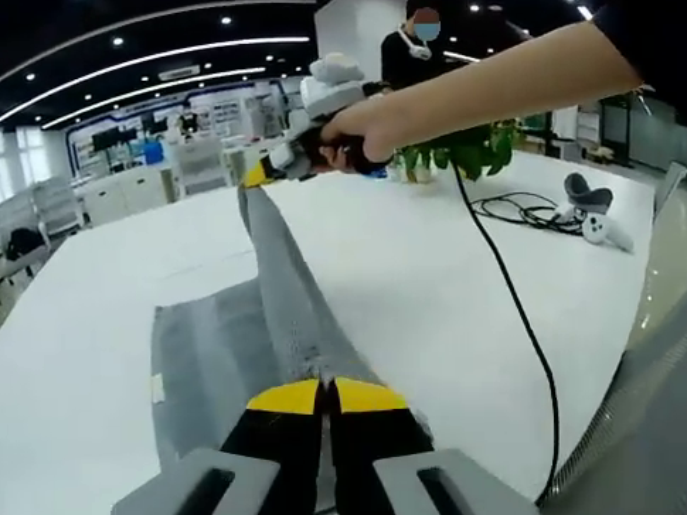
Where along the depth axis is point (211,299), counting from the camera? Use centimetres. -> 42.1
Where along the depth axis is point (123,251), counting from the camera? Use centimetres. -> 61.9
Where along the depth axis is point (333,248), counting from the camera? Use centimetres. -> 54.7
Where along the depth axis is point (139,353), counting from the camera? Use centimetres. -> 31.1
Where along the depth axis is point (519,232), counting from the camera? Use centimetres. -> 54.6
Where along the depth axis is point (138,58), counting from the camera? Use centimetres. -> 329.6
